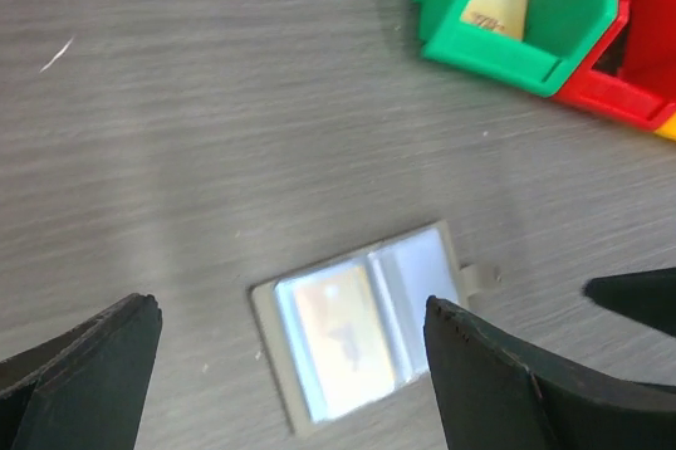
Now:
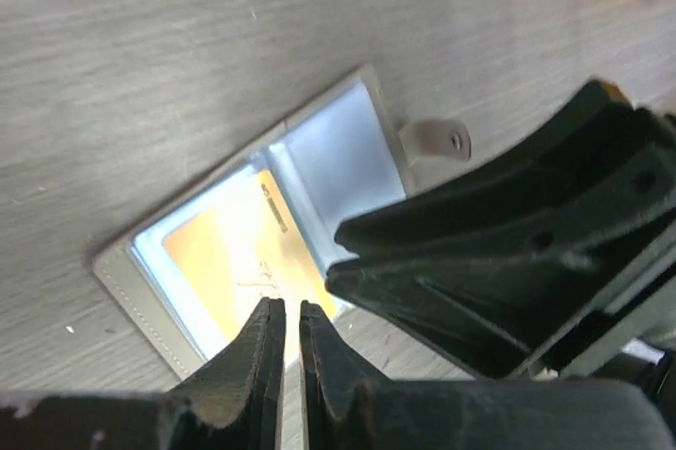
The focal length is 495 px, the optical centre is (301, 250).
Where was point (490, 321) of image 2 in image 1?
moved
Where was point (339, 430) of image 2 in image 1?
on the gripper
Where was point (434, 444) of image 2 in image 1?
on the gripper
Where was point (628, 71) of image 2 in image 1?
out of view
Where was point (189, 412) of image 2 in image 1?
on the gripper
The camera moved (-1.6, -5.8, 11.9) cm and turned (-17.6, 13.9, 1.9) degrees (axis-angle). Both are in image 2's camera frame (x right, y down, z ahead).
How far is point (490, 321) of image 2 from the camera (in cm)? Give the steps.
In image 1: it moved, so can't triangulate
Depth: about 18.4 cm
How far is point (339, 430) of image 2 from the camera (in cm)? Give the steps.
In image 1: it moves with the camera, so can't triangulate
Depth: about 4.4 cm
